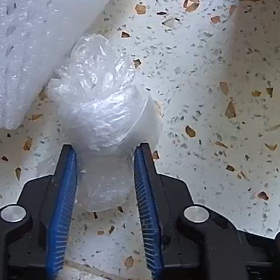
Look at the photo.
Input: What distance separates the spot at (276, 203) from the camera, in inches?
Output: 5.3
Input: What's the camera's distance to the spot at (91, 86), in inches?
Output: 4.8
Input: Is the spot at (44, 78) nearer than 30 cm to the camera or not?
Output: Yes
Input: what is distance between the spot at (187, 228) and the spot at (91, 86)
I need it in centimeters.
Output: 6.9
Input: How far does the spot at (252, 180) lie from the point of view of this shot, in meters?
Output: 0.136
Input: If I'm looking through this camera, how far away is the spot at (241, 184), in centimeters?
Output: 13.7
